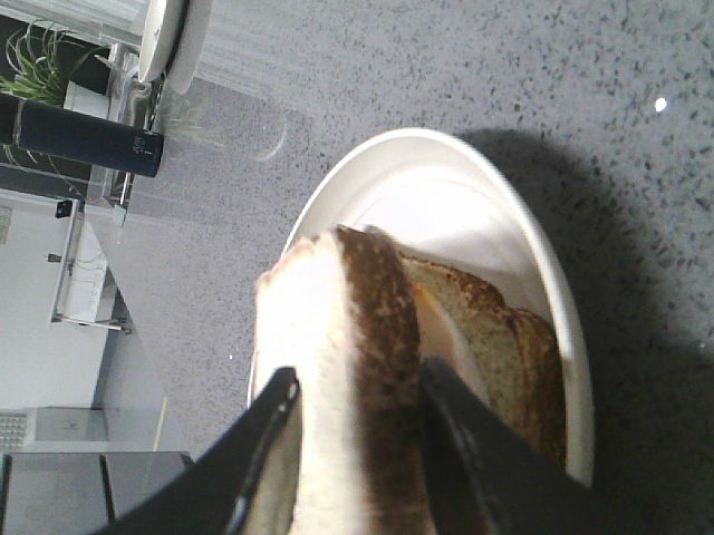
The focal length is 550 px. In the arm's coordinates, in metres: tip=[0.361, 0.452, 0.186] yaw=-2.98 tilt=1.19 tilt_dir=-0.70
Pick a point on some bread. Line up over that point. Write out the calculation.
Bread: pixel (511, 342)
Going straight down, the gripper lands at: (367, 405)
Offset right in the picture ≈ -0.003 m
Offset up in the picture ≈ 0.020 m
Picture right, in the arm's axes = (cos(yaw), sin(yaw)) = (cos(-2.98), sin(-2.98)) = (-0.987, -0.161)
Picture up, in the arm's axes = (-sin(yaw), cos(yaw)) = (0.161, -0.987)
Move = offset right × picture right + offset up × picture up = -0.003 × (-0.987, -0.161) + 0.020 × (0.161, -0.987) = (0.006, -0.019) m
Goal = tip + move = (0.361, 0.452) + (0.006, -0.019) = (0.367, 0.433) m
Distance to move = √(0.006² + (-0.019)²) = 0.01992 m
Lined up to begin with (within 0.02 m)? 0.01992 < 0.02, so yes
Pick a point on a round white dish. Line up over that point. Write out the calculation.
Round white dish: pixel (420, 184)
Going straight down, the gripper lands at: (367, 405)
Offset right in the picture ≈ -0.044 m (measured parallel to the ground, though from here the point appears right of the landing spot)
Offset up in the picture ≈ 0.095 m
Picture right, in the arm's axes = (cos(yaw), sin(yaw)) = (cos(-2.98), sin(-2.98)) = (-0.987, -0.161)
Picture up, in the arm's axes = (-sin(yaw), cos(yaw)) = (0.161, -0.987)
Move = offset right × picture right + offset up × picture up = -0.044 × (-0.987, -0.161) + 0.095 × (0.161, -0.987) = (0.059, -0.087) m
Goal = tip + move = (0.361, 0.452) + (0.059, -0.087) = (0.420, 0.365) m
Distance to move = √(0.059² + (-0.087)²) = 0.105 m
Lined up to begin with (within 0.02 m)? 0.105 ≥ 0.02, so no
